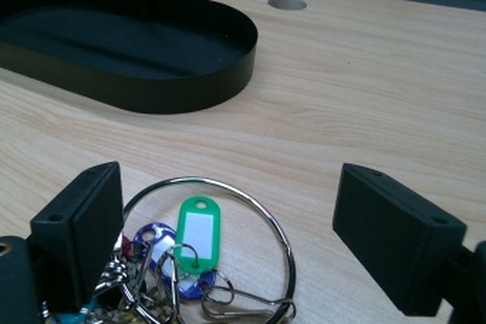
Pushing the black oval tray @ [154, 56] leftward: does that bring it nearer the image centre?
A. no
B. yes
A. no
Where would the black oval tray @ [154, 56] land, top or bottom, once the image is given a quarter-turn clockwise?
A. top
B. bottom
A. top
